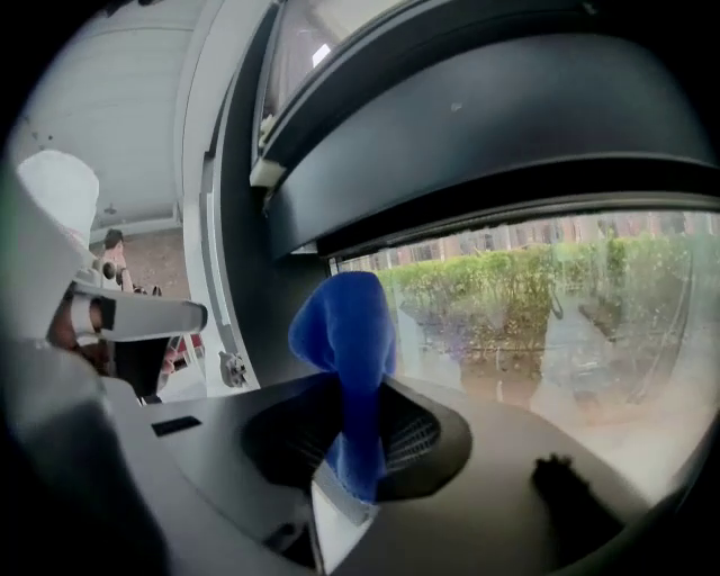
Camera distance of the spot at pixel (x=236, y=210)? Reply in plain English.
Maybe 12.9 cm.
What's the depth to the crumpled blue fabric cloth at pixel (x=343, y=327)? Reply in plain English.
About 9.4 cm.
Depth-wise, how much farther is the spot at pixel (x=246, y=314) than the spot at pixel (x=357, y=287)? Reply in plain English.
Just about 3.8 cm.
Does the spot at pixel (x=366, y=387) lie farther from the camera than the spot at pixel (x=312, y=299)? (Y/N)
N
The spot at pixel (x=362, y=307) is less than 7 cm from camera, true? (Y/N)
N
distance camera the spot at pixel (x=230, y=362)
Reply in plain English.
The camera is 94.9 cm from the spot at pixel (x=230, y=362).
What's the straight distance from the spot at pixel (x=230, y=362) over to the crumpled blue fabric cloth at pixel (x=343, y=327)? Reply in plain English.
~134.0 cm
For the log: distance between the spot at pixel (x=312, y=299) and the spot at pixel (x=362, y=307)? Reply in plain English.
Approximately 3.4 cm.
